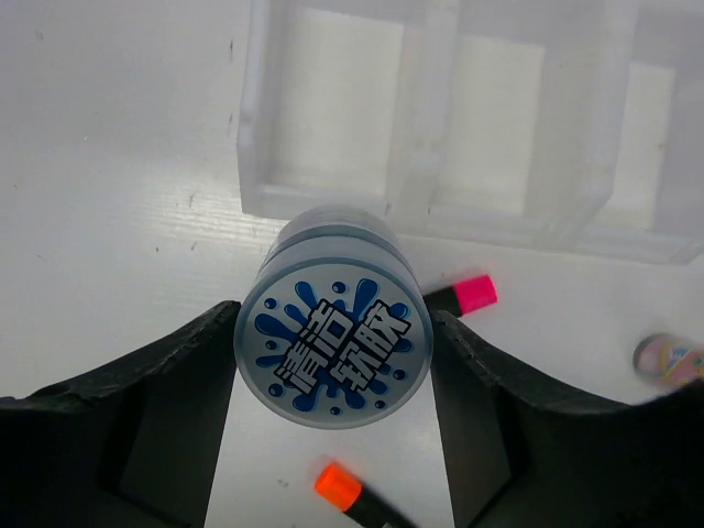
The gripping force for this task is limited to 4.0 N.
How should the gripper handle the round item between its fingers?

It should hold the item by its sides with a steady, moderate grip so that it neither slips nor is crushed.

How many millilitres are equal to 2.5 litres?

2,500 millilitres

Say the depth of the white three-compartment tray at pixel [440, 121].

10.9 inches

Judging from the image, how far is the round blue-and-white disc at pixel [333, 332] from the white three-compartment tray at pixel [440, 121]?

7.6 inches

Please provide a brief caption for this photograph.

Gripper holding a round container near a tray

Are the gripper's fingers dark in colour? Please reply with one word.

Yes

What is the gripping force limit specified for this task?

The gripping force is limited to 4.0 N.

